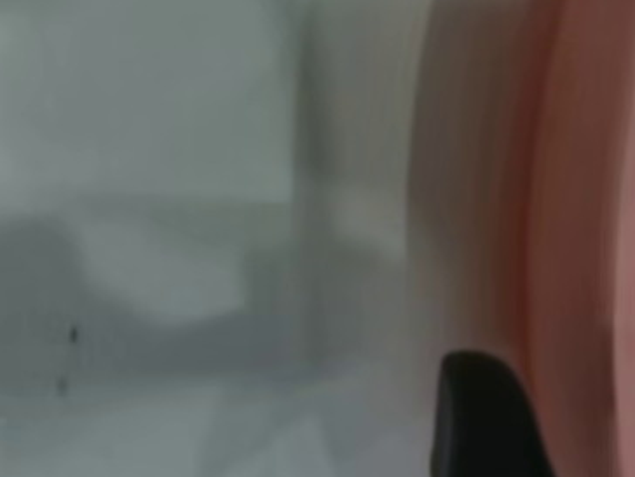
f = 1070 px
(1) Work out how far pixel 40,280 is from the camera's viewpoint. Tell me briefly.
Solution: Roughly 4.8 inches from the viewpoint.
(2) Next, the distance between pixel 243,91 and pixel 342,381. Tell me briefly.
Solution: It comes to 1.7 inches.
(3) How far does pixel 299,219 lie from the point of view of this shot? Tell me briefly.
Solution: The depth is 5.5 inches.
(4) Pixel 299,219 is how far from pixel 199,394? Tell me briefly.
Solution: It comes to 1.0 inches.
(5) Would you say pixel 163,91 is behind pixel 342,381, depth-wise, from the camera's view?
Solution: No.
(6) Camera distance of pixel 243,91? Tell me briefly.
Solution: Roughly 5.2 inches.
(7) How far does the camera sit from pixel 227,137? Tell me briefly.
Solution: About 5.2 inches from the camera.
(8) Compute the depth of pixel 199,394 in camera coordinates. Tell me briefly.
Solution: Its depth is about 5.4 inches.
